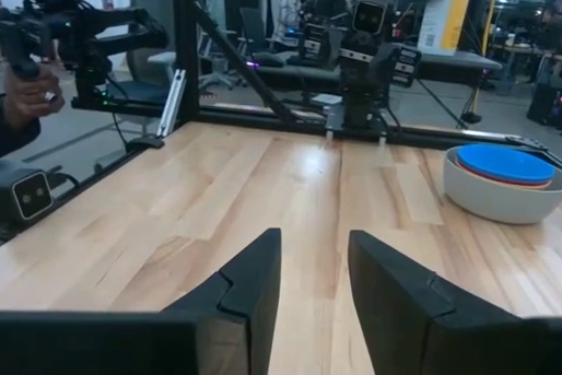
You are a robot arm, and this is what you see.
Q: From the jaws, how far left or right is the grey outer bowl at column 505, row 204 (millimetres)? No need to be exact.
A: 266 millimetres to the right.
Q: What distance along the pointing axis separates the jaws from the grey outer bowl (millimetres)? No need to be exact.
A: 315 millimetres.
